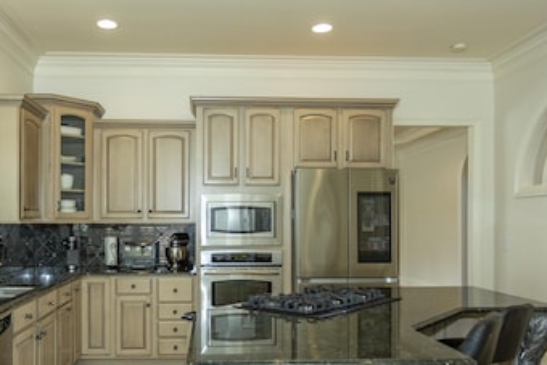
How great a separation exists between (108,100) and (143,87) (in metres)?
0.37

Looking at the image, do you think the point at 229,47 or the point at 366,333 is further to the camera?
the point at 229,47

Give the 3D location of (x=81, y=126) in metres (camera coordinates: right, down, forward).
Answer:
(-1.74, -0.50, 4.43)

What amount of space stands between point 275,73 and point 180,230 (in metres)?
1.82

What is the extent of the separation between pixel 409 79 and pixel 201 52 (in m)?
2.10

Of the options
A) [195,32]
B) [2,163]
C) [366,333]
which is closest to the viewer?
[366,333]

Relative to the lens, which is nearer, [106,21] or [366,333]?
[366,333]

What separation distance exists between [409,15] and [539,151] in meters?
1.84

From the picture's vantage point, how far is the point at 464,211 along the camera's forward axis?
8.04m

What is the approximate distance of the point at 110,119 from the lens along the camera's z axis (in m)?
4.69

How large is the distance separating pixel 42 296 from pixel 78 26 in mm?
2243

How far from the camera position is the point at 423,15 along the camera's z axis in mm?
4139

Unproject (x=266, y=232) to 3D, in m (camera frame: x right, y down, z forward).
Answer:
(-0.08, 0.45, 4.42)

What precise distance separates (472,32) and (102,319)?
4.04 m

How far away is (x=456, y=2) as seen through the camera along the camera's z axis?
3936 millimetres

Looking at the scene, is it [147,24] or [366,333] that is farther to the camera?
[147,24]

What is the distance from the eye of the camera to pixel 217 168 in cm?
444

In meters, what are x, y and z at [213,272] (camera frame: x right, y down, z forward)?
(-0.54, 0.79, 4.29)

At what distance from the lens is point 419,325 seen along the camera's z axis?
7.16ft

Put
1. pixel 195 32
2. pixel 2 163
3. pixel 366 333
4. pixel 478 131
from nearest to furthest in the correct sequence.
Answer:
1. pixel 366 333
2. pixel 2 163
3. pixel 195 32
4. pixel 478 131

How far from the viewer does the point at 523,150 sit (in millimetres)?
4836

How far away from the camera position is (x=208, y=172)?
4.42m

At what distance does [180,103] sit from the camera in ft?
16.3
